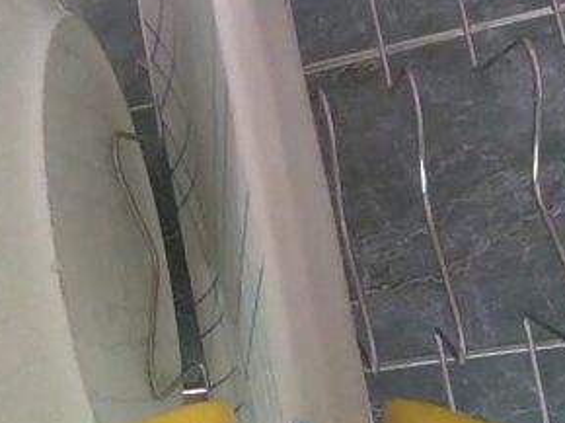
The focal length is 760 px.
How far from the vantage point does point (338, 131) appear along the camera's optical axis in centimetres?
29.6

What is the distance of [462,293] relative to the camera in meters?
0.286

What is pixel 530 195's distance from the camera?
275mm

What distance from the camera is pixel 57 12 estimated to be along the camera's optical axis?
0.188 meters

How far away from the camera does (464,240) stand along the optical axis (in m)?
0.284

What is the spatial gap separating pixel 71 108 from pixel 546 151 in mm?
172

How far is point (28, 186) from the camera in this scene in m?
0.143

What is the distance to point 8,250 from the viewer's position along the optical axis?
13.4 cm

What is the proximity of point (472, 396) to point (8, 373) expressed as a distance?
0.201 m

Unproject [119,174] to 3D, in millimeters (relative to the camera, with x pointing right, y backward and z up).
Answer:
(-48, -225, 11)

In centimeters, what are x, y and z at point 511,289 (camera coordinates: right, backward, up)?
(8.4, -27.9, -2.8)

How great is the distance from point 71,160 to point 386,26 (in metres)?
0.157

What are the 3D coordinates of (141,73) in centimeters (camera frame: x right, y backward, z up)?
(-6.0, -32.0, 5.9)

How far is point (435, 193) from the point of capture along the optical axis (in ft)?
0.939

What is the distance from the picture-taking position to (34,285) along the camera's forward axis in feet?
0.453
